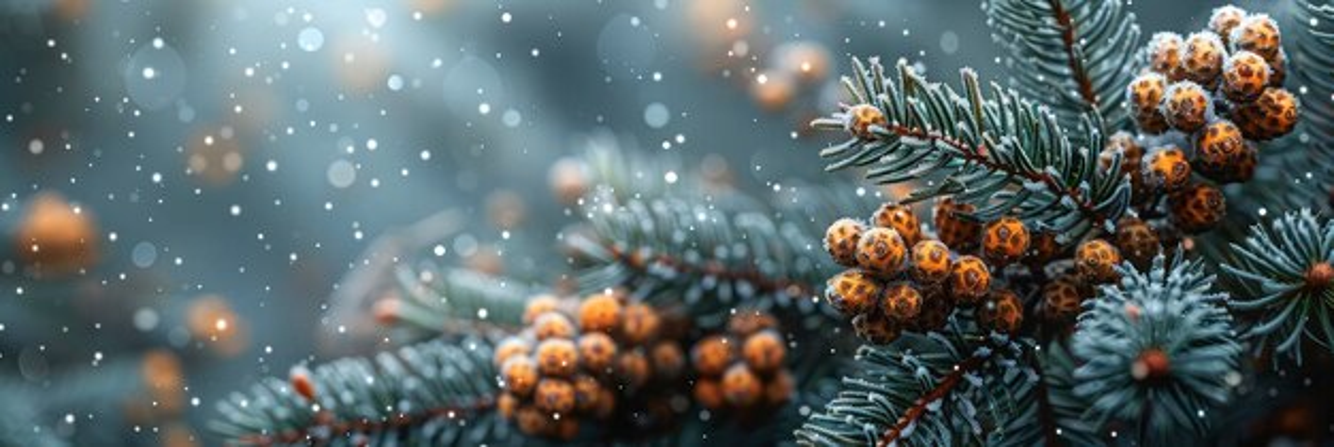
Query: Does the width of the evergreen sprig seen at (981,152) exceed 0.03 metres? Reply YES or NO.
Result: YES.
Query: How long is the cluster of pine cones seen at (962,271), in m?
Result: Approximately 0.11 metres.
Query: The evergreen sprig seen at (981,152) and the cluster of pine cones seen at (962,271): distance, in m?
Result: Approximately 0.04 metres.
